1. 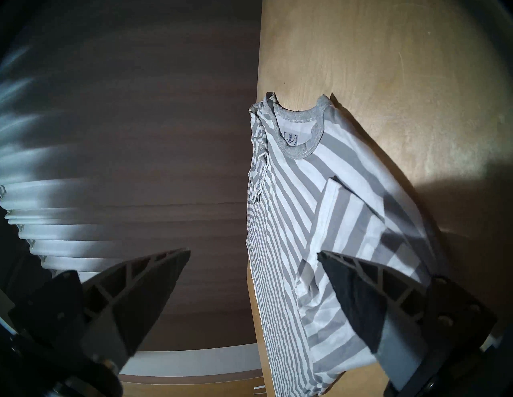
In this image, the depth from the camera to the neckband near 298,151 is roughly 24.4 centimeters.
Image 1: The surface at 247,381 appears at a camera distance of 134.2 centimeters.
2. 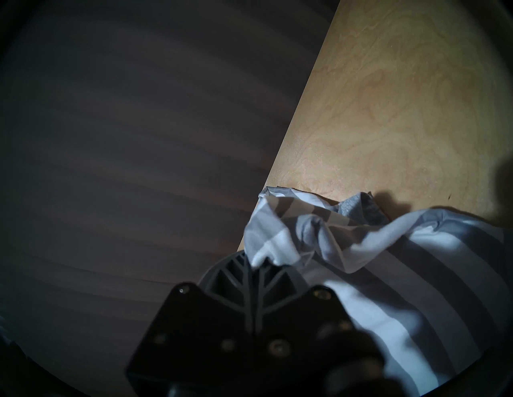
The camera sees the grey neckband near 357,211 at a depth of 14.9 centimeters.
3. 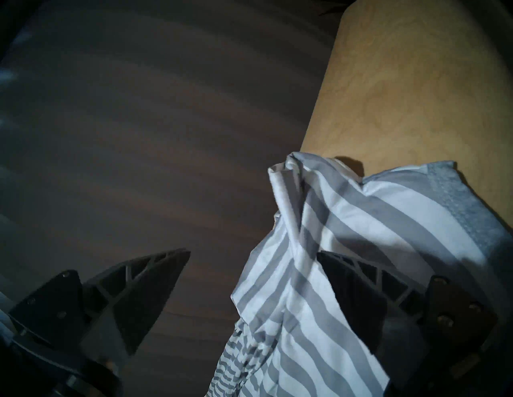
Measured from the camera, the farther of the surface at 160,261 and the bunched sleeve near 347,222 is the bunched sleeve near 347,222.
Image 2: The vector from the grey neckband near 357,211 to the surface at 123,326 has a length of 138.4 centimeters.
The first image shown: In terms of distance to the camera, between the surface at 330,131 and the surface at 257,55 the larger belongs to the surface at 257,55.
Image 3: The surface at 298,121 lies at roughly 80.0 centimeters from the camera.
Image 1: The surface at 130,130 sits 96.9 centimeters from the camera.
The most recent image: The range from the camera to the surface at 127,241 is 75.0 centimeters.
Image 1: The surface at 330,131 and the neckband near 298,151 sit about 6.7 centimeters from each other.
